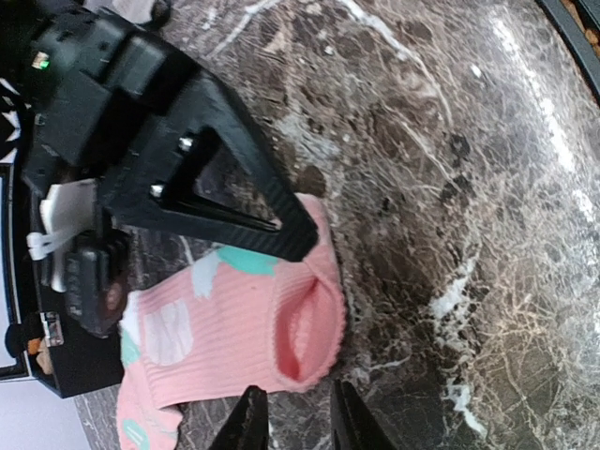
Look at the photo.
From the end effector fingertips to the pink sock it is 0.077 m.
